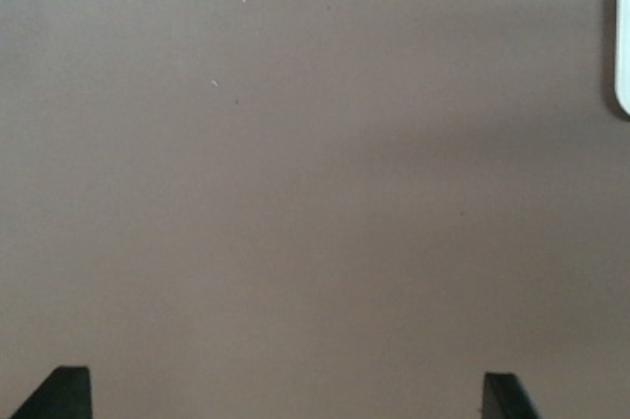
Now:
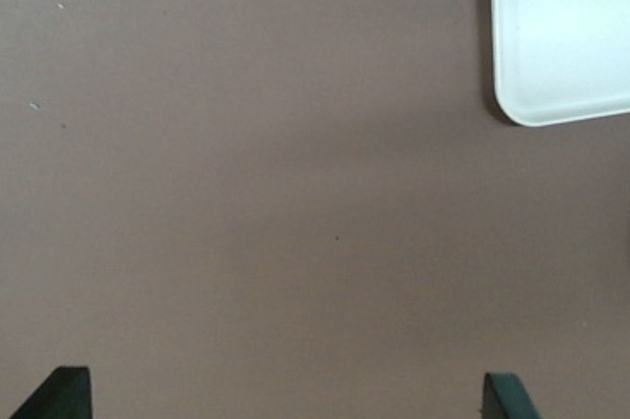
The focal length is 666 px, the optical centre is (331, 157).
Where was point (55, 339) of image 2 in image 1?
[213, 286]
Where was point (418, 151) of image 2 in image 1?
[541, 140]
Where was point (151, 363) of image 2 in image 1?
[291, 314]
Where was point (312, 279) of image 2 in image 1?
[437, 251]
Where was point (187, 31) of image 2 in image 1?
[346, 25]
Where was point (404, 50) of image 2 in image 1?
[534, 48]
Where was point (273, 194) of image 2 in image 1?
[409, 171]
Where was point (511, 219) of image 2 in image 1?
[623, 209]
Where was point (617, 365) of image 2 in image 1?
out of view
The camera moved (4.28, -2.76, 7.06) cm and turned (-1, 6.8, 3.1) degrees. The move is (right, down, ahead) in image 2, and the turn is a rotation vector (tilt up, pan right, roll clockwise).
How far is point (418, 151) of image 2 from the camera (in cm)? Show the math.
In image 1: (541, 140)
Lens distortion: small
Without the rotation = (541, 140) rotated by (1, -6.8, -3.1) degrees = (456, 120)
Disparity in x = 456 − 418 = 38 px
Pixels from centre = 456 − 331 = 125 px
Depth = (focal length × move right − pixels from centre × move ahead) ÷ disparity = (666 × 4.28 − 125 × 7.06) ÷ 38 = (2850.48 − 882.5) ÷ 38 = 1967.98 ÷ 38 = 51.8 cm
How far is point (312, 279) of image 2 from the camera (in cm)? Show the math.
In image 1: (437, 251)
Lens distortion: small
Without the rotation = (437, 251) rotated by (1, -6.8, -3.1) degrees = (362, 234)
Disparity in x = 362 − 312 = 50 px
Pixels from centre = 362 − 331 = 31 px
Depth = (focal length × move right − pixels from centre × move ahead) ÷ disparity = (666 × 4.28 − 31 × 7.06) ÷ 50 = (2850.48 − 218.86) ÷ 50 = 2631.62 ÷ 50 = 52.6 cm
